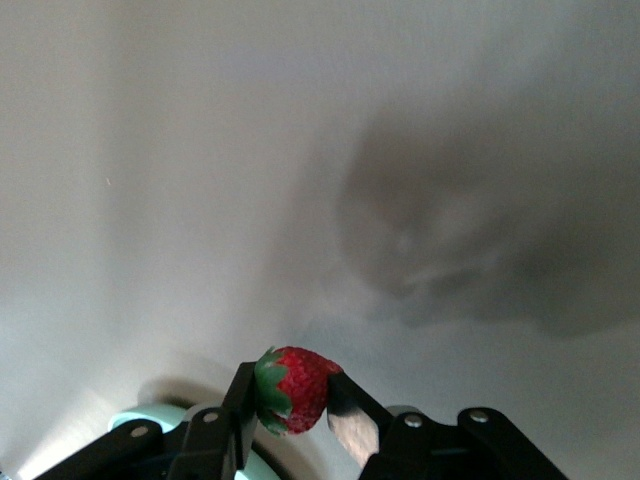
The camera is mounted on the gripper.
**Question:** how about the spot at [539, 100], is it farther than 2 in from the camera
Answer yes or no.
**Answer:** yes

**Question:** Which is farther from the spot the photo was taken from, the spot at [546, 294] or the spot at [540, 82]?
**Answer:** The spot at [546, 294], by depth.

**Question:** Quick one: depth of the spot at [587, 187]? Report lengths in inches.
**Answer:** About 4.6 in.

